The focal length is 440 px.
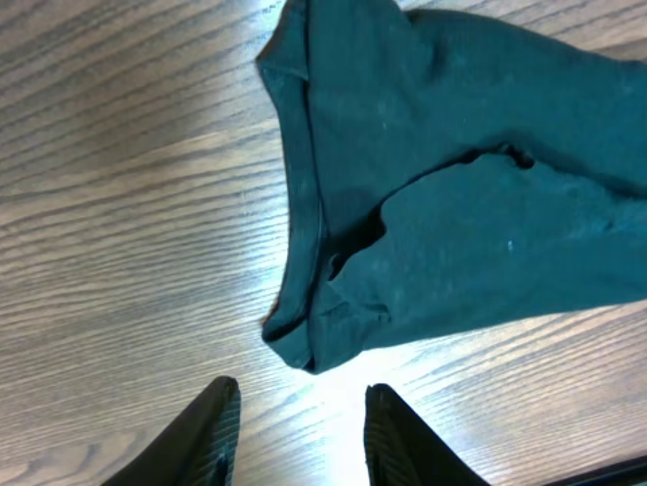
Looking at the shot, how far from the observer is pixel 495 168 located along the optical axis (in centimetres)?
20.2

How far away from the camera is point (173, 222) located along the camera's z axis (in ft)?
0.659

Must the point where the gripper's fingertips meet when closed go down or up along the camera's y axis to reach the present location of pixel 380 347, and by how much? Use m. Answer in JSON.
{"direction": "down", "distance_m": 0.029}

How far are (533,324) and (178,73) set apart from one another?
9.84 inches

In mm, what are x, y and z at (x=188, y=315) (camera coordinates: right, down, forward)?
(-72, 38, 229)

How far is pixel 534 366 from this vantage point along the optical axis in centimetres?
30.3

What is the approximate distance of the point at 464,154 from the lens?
0.658 feet

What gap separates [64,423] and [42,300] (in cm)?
9.1

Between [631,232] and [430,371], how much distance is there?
5.46 inches

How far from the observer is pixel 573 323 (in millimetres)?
288

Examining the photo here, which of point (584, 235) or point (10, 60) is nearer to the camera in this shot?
point (10, 60)

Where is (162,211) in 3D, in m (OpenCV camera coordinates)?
(-0.074, -0.014, 0.198)

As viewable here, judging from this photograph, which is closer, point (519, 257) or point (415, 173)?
point (415, 173)

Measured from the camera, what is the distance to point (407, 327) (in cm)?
25.1

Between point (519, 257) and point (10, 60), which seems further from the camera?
point (519, 257)

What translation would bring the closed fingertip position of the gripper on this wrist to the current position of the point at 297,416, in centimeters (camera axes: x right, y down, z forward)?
(-1.2, 8.0, 19.1)

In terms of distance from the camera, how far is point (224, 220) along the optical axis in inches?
8.10

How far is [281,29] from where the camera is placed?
169 mm

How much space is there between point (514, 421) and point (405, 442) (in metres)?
0.315

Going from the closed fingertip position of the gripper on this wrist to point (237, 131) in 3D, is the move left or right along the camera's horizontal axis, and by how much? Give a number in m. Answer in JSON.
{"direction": "left", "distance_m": 0.032}

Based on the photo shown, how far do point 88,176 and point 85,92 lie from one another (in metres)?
0.035

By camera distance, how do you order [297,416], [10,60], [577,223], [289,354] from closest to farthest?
1. [10,60]
2. [577,223]
3. [289,354]
4. [297,416]

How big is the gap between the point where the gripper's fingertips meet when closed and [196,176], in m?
0.127

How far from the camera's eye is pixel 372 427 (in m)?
0.087

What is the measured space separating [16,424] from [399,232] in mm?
245

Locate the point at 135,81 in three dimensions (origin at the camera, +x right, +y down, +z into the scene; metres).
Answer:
(-0.074, -0.063, 0.168)

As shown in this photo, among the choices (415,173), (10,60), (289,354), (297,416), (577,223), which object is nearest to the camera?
(10,60)
